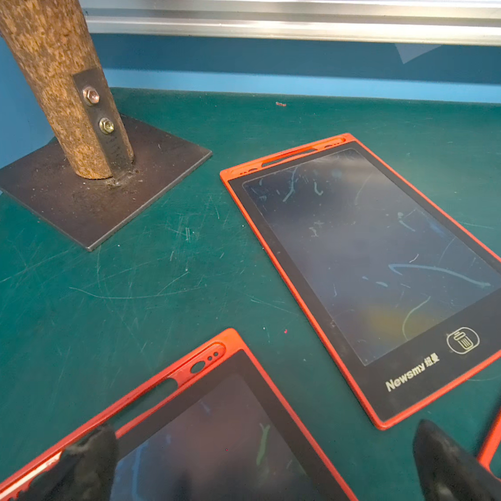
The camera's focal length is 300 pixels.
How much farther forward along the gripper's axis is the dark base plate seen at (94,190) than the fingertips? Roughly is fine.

About 18 cm, forward only.

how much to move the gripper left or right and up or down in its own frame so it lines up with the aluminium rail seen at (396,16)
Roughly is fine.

Aligning the claw with the aluminium rail seen at (396,16) in the gripper frame takes 12 cm right and 15 cm up.

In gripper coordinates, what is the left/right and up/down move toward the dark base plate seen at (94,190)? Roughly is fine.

To center the dark base plate seen at (94,190) on the tool axis, the gripper moves 14 cm left and 2 cm up.

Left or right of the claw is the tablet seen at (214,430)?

Left!

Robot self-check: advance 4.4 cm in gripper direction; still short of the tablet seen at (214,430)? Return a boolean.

false

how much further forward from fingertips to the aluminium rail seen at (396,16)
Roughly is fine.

The aluminium rail seen at (396,16) is 28 cm ahead.

